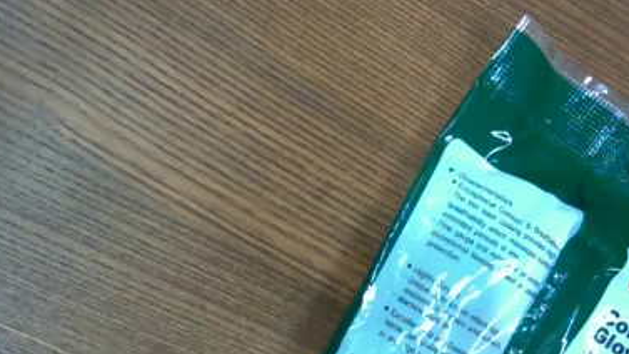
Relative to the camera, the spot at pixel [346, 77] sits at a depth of 18.3 centimetres.
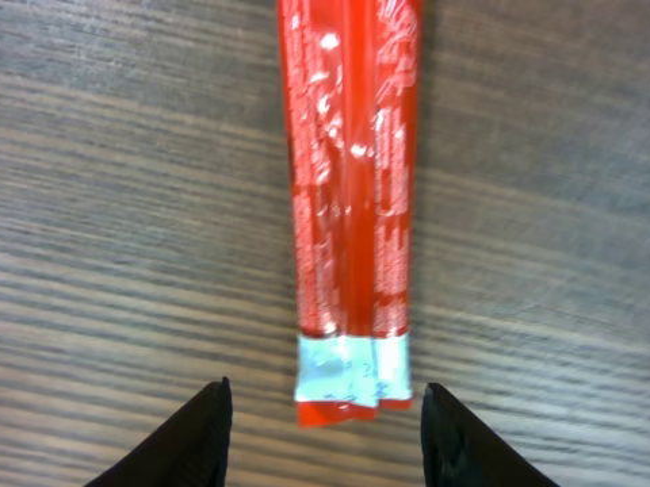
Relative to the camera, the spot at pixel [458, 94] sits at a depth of 9.7 centimetres.
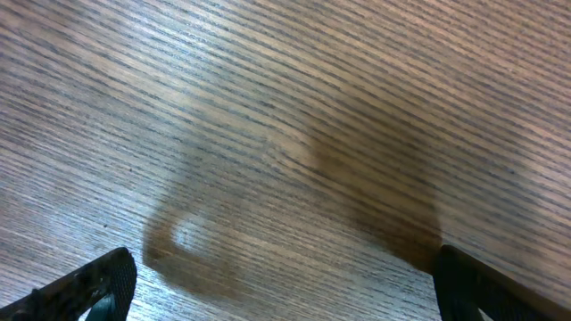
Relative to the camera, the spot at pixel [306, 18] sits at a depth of 9.1 centimetres.
